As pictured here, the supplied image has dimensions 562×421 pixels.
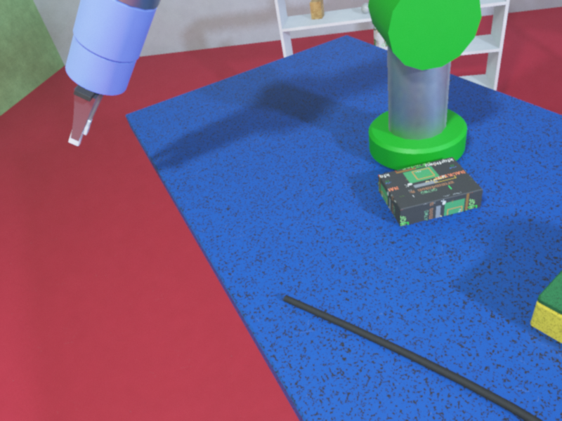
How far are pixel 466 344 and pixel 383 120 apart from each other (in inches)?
13.18

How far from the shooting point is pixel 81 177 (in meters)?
2.254

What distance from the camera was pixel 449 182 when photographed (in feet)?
1.635

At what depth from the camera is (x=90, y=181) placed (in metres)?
2.206

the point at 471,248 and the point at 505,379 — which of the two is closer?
the point at 505,379

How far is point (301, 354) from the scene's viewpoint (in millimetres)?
391

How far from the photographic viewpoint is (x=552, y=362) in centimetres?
34.9

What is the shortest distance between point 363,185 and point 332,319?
0.695 feet

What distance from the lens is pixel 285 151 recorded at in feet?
2.156

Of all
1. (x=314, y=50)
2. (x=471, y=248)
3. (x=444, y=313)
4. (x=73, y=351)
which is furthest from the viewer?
(x=73, y=351)

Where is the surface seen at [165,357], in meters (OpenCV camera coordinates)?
(-0.346, 0.441, 1.332)

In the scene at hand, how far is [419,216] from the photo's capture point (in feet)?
1.603

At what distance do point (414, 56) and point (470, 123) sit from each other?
20.5 centimetres

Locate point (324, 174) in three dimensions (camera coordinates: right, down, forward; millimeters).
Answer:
(59, -48, 595)

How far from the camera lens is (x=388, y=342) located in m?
0.379

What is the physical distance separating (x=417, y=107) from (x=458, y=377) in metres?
0.315

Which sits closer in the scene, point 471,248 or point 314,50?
point 471,248
